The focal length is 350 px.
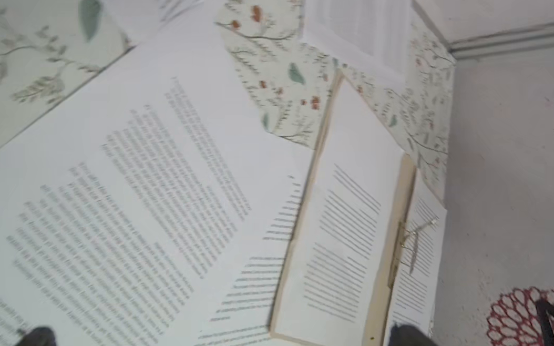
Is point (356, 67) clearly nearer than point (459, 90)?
Yes

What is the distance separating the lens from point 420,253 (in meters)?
0.693

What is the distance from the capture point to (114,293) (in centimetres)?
24.7

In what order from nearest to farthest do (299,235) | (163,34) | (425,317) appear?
(163,34)
(299,235)
(425,317)

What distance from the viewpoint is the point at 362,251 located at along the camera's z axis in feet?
1.714

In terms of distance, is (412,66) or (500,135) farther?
(500,135)

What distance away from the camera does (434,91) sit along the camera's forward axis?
0.722 metres

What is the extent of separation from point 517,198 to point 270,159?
2.067ft

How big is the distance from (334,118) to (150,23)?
26.0 centimetres

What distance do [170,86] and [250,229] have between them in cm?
15.2

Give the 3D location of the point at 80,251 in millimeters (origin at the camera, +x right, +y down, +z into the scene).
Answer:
(-133, 49, 225)

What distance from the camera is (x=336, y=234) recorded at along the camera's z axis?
0.468 m

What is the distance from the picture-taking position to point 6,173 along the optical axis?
18.8cm

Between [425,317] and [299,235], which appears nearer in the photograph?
[299,235]

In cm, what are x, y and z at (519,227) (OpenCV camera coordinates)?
(46.2, 9.4, 76.5)

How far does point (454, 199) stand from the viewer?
2.748ft

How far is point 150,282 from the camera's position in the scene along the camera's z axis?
26.7 centimetres

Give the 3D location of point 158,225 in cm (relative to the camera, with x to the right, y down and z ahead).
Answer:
(-9.4, 3.8, 26.8)

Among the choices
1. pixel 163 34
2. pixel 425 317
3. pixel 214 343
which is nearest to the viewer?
pixel 163 34

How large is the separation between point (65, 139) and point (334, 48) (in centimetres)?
33.2

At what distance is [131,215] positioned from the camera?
0.251m

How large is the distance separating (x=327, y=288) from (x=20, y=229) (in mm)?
351

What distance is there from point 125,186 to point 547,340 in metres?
0.605
